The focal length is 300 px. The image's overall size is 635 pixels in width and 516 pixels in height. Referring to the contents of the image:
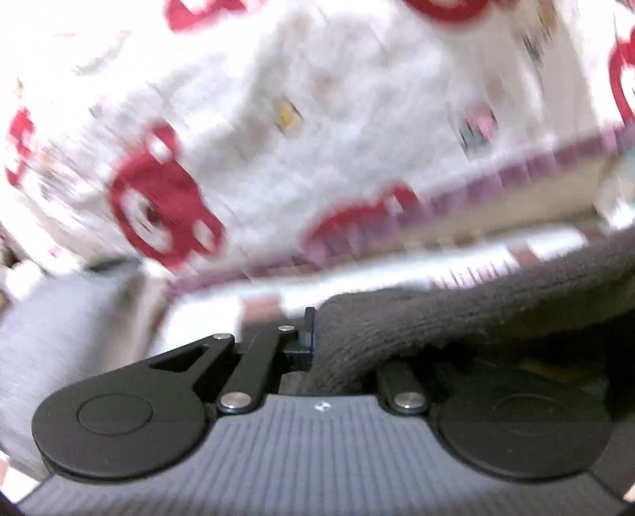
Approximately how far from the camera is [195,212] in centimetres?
44.1

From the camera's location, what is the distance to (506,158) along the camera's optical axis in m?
0.39

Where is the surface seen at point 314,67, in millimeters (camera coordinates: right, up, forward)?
(-9, 249, 350)

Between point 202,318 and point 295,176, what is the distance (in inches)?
10.32

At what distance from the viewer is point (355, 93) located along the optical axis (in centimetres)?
36.5

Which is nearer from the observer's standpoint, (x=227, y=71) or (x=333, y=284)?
(x=227, y=71)

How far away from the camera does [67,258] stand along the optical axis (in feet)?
1.59

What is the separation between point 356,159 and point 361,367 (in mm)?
359

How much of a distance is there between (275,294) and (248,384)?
1.311 feet

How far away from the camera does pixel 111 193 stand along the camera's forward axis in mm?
427

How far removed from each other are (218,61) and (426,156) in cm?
33.1

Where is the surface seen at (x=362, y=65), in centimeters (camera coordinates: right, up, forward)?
(5.7, 25.4, 34.7)

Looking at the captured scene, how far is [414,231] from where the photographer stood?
452mm

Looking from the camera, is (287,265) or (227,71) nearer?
(227,71)

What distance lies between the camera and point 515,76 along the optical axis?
13.06 inches

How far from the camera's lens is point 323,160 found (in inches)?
16.02

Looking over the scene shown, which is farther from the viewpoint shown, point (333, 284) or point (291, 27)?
point (333, 284)
